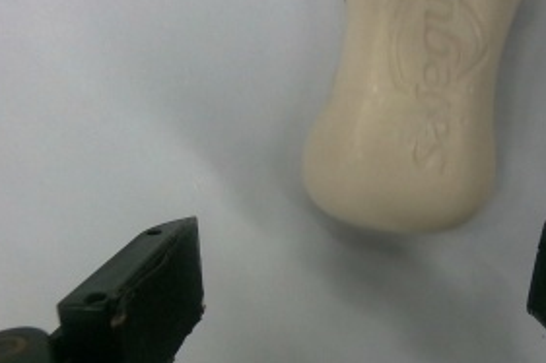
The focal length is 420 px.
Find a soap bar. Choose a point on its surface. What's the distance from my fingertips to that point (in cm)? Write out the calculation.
Where the fingertips would meet: at (357, 247), depth ≈ 11.2 cm
Soap bar: at (401, 154), depth ≈ 10.1 cm
Forward = object depth − fingertip depth = 10.1 − 11.2 = -1.1 cm
Right of the fingertips ≈ 1.0 cm
Down from the fingertips ≈ -2.3 cm
Straight-line distance = √(forward² + right² + down²) = √((-1.1)² + 1.0² + (-2.3)²) = 2.7 cm
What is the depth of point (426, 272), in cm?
14.4
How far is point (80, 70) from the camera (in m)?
0.128
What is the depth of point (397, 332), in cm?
15.0
